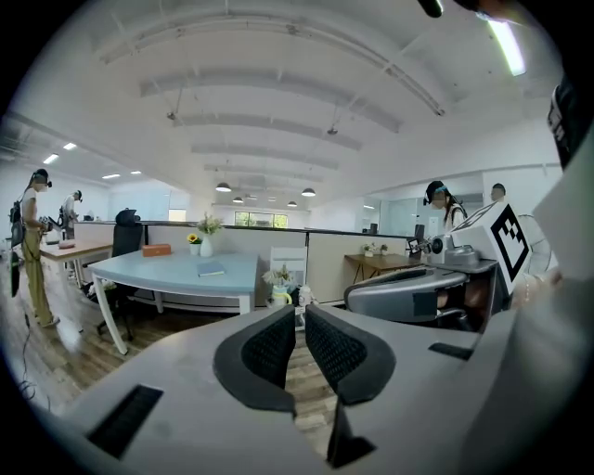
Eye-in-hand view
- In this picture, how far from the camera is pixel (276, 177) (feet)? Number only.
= 18.7
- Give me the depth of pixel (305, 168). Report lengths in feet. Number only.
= 17.0
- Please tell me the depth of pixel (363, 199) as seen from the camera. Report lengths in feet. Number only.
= 15.4
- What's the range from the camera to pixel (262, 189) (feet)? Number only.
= 19.9
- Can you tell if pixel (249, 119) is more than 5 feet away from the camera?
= Yep
